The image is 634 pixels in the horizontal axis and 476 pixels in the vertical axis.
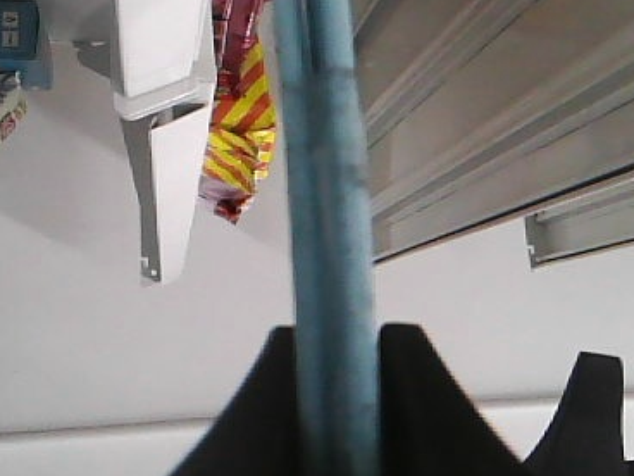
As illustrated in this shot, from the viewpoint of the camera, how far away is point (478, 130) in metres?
0.784

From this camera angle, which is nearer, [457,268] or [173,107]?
[173,107]

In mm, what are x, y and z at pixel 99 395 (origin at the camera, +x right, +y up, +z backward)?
(-330, -238, -1330)

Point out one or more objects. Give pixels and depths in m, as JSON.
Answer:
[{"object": "pale blue handle", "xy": [333, 221], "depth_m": 0.097}]

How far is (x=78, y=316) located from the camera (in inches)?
52.80

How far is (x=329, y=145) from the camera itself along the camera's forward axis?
0.098m

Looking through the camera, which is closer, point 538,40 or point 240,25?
point 240,25

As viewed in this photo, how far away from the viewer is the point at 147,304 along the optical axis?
136.1cm

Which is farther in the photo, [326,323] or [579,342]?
[579,342]

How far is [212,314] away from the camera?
1374mm

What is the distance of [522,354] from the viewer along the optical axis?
1398mm

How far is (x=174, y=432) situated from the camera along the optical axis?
1.343 metres

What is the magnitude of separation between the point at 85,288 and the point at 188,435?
0.278m

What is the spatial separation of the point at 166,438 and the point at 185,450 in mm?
35

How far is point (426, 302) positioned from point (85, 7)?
26.95 inches

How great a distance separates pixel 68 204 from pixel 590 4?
3.229 feet

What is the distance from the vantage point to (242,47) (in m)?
0.568

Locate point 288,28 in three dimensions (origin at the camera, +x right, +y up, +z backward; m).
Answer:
(-0.003, 0.025, -0.098)
